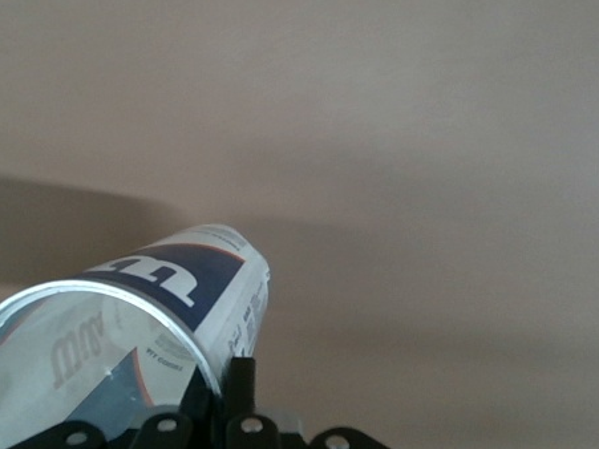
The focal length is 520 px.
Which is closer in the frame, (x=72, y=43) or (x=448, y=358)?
(x=72, y=43)

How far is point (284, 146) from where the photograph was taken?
403 millimetres

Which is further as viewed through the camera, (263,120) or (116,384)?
(263,120)

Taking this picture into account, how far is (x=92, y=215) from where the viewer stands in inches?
14.32

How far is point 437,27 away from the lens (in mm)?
422

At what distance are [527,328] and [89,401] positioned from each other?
480 mm

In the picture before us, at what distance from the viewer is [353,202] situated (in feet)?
1.44

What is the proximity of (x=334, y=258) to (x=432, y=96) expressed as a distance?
0.16 metres

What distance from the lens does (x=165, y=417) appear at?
4.83 inches

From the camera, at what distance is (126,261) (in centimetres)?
17.3

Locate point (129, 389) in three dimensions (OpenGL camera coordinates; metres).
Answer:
(-0.076, -0.073, -0.224)

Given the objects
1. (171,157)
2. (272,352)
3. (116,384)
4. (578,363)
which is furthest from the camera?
(578,363)

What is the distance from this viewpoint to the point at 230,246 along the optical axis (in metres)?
0.26

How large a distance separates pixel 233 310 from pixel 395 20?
0.31m

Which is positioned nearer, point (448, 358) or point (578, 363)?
point (448, 358)

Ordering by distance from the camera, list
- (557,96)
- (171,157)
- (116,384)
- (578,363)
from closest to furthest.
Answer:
(116,384)
(171,157)
(557,96)
(578,363)

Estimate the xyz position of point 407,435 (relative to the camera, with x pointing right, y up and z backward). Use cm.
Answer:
(10.9, -21.5, -54.0)

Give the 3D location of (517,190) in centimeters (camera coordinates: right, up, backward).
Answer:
(20.3, 3.2, -49.9)

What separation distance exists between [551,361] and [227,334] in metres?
0.53

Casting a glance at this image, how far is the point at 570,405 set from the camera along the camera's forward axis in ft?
2.03

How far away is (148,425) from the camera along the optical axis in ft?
0.39

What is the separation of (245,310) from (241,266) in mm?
35

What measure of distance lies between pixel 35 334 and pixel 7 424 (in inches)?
1.24
